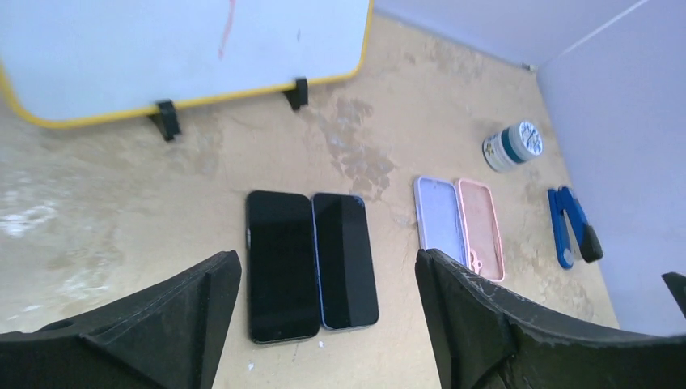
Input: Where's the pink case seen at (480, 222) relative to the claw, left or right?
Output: right
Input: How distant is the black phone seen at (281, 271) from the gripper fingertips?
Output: ~0.207m
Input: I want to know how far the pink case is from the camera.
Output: ~0.530m
